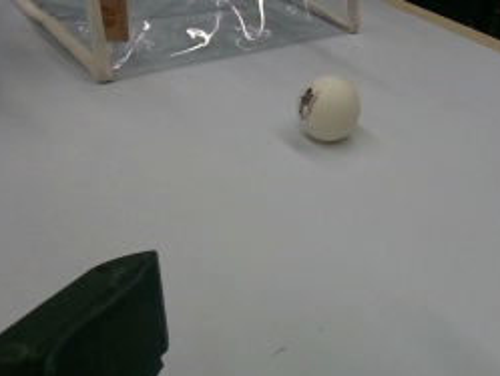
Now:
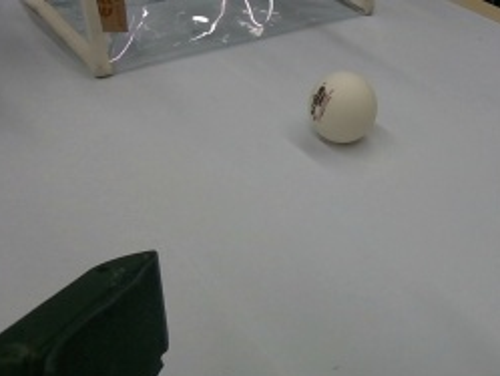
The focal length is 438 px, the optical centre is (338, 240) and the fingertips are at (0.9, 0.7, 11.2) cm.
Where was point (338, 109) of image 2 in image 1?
[323, 108]
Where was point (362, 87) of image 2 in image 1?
[346, 89]
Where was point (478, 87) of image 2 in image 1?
[456, 96]
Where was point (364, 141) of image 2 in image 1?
[349, 141]
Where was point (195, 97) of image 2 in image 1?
[191, 101]
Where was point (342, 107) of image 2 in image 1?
[327, 106]
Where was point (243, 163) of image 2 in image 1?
[236, 157]
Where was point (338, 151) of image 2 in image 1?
[325, 149]
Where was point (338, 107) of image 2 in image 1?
[323, 106]
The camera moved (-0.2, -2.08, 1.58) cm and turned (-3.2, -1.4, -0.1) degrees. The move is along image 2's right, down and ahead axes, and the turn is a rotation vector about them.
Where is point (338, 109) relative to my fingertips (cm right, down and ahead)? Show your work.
In image 1: (323, 108)
Lens distortion: small
With the camera's turn undone = (323, 108) rotated by (3.2, 1.4, 0.1) degrees = (334, 81)
Shift in y = 81 − 109 = -28 px
Pixels from centre = 81 − 240 = -159 px
Depth = (focal length × move down − pixels from centre × move ahead) / shift = (438 × (-2.08) − (-159) × 1.58) / (-28) = (-911.04 − (-251.22)) / (-28) = -659.82 / (-28) = 23.6 cm
Right of the camera = (x − centre x) × depth / focal length = (338 − 338) × 23.6 / 438 = 0.0 cm
Down from the camera = (y − centre y) × depth / focal length = (109 − 240) × 23.6 / 438 = -7.1 cm
Offset = (right, down, depth) − fingertips = (0.0, -7.1, 23.6) − (0.9, 0.7, 11.2) = (-0.9, -7.8, 12.4) cm
Between the fingers? no
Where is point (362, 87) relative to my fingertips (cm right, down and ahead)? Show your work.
In image 1: (346, 89)
Lens distortion: small
With the camera's turn undone = (346, 89) rotated by (3.2, 1.4, 0.1) degrees = (357, 61)
Shift in y = 61 − 87 = -26 px
Pixels from centre = 61 − 240 = -179 px
Depth = (focal length × move down − pixels from centre × move ahead) / shift = (438 × (-2.08) − (-179) × 1.58) / (-26) = (-911.04 − (-282.82)) / (-26) = -628.22 / (-26) = 24.2 cm
Right of the camera = (x − centre x) × depth / focal length = (362 − 338) × 24.2 / 438 = 1.3 cm
Down from the camera = (y − centre y) × depth / focal length = (87 − 240) × 24.2 / 438 = -8.5 cm
Offset = (right, down, depth) − fingertips = (1.3, -8.5, 24.2) − (0.9, 0.7, 11.2) = (0.4, -9.2, 13.0) cm
Between the fingers? no
